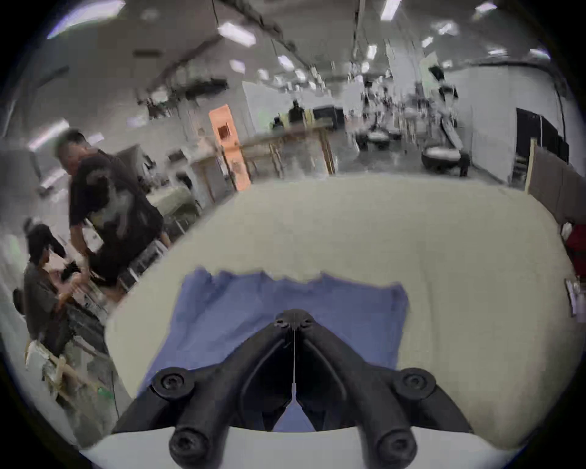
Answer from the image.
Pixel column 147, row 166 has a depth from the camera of 380 cm.
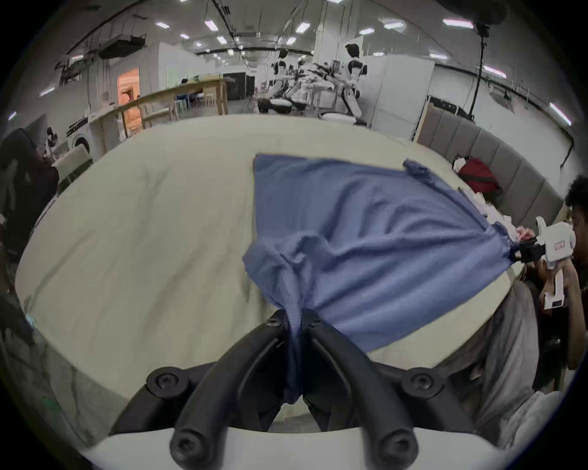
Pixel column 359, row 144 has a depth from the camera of 54 cm.
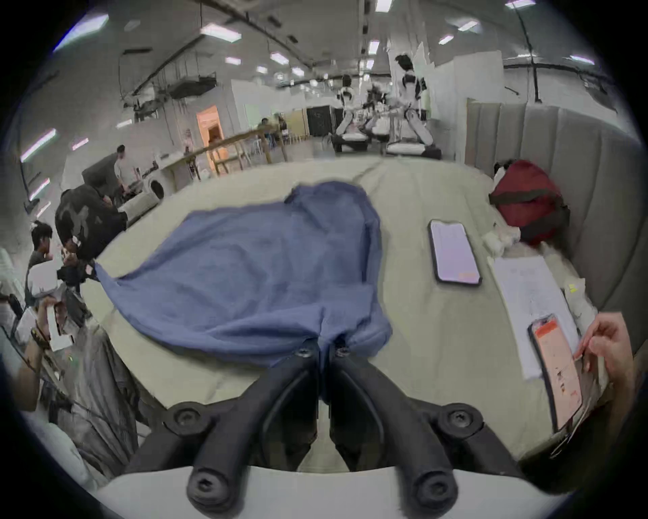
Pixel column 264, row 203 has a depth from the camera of 53 cm.
